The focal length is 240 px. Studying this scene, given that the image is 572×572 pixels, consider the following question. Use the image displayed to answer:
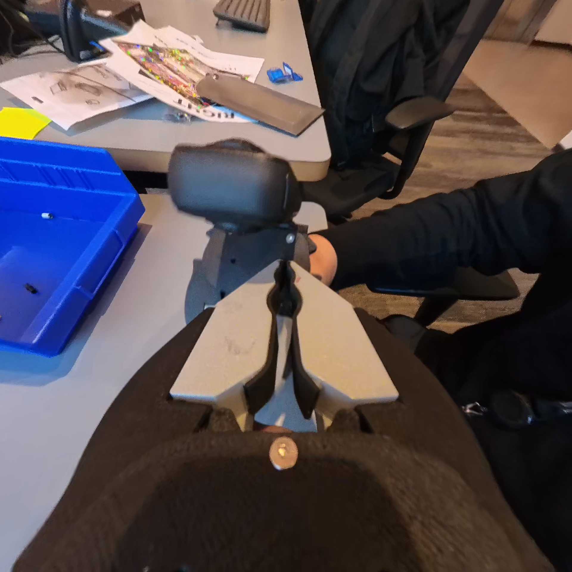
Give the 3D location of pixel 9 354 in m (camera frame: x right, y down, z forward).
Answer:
(-0.274, 0.068, 0.238)

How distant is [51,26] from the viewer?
1.624 ft

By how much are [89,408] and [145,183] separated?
324mm

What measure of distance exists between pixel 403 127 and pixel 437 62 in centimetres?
32.4

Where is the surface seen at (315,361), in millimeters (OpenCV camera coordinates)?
(9, 23, 74)

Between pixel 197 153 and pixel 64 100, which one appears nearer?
pixel 197 153

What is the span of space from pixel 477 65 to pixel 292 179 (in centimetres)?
509.2

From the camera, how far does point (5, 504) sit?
0.592 ft

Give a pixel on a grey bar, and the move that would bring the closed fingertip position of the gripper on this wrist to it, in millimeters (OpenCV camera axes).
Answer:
(256, 102), offset (-49, -298, 256)

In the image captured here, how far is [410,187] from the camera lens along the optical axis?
1.638 metres

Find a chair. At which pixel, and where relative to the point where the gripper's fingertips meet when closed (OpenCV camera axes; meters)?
(411, 114), offset (0.315, -0.414, 0.449)

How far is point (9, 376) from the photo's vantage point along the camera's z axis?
8.93 inches

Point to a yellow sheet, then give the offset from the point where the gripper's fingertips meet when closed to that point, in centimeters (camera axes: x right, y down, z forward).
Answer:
[18,122], offset (-37.4, -21.4, 18.4)

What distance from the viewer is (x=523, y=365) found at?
8.76 inches

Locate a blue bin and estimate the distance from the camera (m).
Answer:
(93,272), 0.247 m

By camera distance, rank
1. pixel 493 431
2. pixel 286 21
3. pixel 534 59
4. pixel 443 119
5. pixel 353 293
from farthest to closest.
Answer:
pixel 534 59 → pixel 443 119 → pixel 353 293 → pixel 286 21 → pixel 493 431

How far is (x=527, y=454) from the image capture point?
0.197 metres

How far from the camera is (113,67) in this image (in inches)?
13.20

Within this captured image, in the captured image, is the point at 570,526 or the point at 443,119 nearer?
the point at 570,526

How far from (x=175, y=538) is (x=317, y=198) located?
33.25 inches

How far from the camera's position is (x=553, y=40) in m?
4.034
